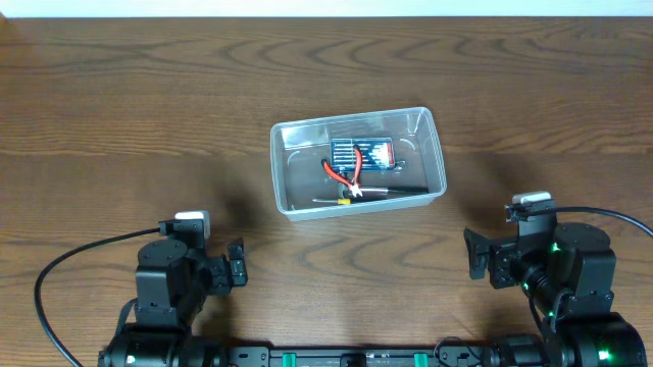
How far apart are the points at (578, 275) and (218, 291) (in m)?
0.466
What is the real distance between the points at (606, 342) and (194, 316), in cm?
47.0
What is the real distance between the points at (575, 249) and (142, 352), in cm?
47.9
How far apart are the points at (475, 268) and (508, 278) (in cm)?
4.4
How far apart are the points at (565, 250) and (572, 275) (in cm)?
2.8
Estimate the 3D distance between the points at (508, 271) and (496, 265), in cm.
2.3
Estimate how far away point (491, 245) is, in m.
0.627
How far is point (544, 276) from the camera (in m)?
0.572
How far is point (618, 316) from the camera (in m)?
0.510
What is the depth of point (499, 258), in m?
0.618
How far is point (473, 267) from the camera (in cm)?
64.5
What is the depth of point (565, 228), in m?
0.527
